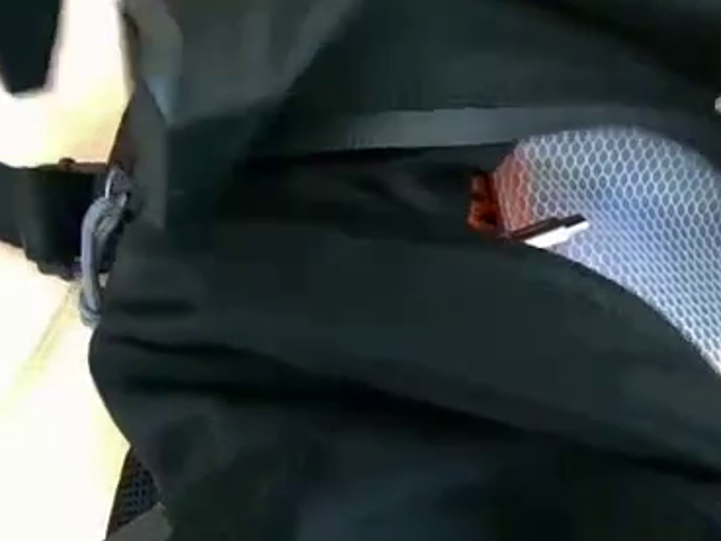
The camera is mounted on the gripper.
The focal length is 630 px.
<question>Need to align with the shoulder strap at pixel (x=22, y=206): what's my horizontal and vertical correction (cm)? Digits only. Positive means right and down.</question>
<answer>-11.3, -2.8</answer>
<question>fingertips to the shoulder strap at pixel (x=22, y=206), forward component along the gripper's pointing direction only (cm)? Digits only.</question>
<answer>8.9</answer>
